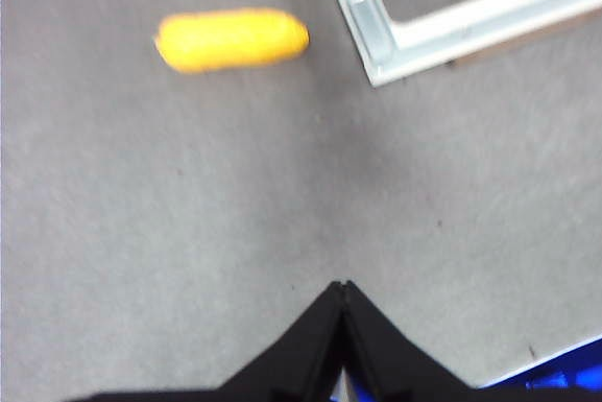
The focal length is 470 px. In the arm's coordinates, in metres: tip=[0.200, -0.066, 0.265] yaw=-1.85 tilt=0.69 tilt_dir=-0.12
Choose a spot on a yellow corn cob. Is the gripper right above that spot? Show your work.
Yellow corn cob: pixel (195, 43)
Spot straight below the gripper: (386, 343)
Offset right in the image ≈ -0.156 m
Offset up in the image ≈ 0.252 m
Image right, in the arm's axes = (cos(yaw), sin(yaw)) = (cos(-1.85), sin(-1.85)) = (-0.276, -0.961)
Image up, in the arm's axes = (-sin(yaw), cos(yaw)) = (0.961, -0.276)
Move = offset right * image right + offset up * image up = -0.156 * (-0.276, -0.961) + 0.252 * (0.961, -0.276) = (0.285, 0.080) m
Goal = tip + move = (0.200, -0.066) + (0.285, 0.080) = (0.485, 0.014) m
Distance to move = sqrt(0.285^2 + 0.080^2) = 0.296 m
Lined up (within 0.02 m)? 0.296 >= 0.02, so no
